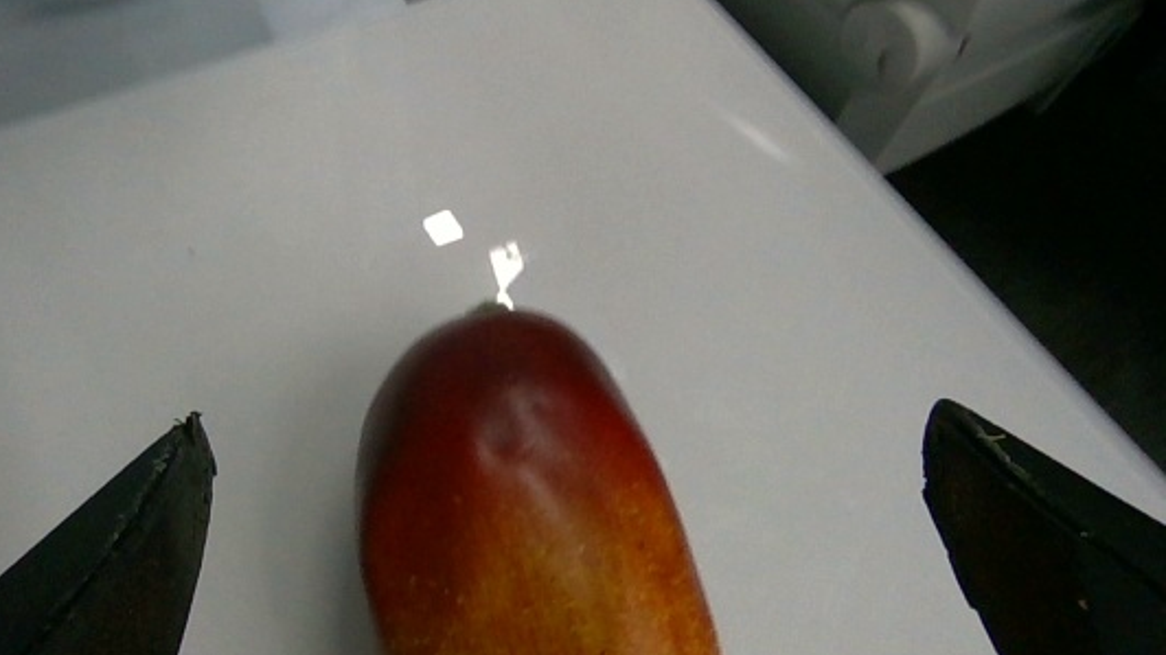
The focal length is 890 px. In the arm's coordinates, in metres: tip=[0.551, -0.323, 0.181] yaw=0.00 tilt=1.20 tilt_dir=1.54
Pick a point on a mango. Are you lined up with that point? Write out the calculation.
Mango: at (531, 568)
Going straight down, the gripper lands at: (521, 577)
Offset right in the image ~ 0.002 m
Offset up in the image ~ 0.001 m
Image right, in the arm's axes = (cos(yaw), sin(yaw)) = (cos(0.00), sin(0.00)) = (1.000, 0.000)
Image up, in the arm's axes = (-sin(yaw), cos(yaw)) = (0.000, 1.000)
Move = offset right * image right + offset up * image up = 0.002 * (1.000, 0.000) + 0.001 * (0.000, 1.000) = (0.002, 0.001) m
Target = tip + move = (0.551, -0.323) + (0.002, 0.001) = (0.553, -0.322) m
Distance to move = sqrt(0.002**2 + 0.001**2) = 0.002 m
Lined up (within 0.02 m)? 0.002 < 0.02, so yes
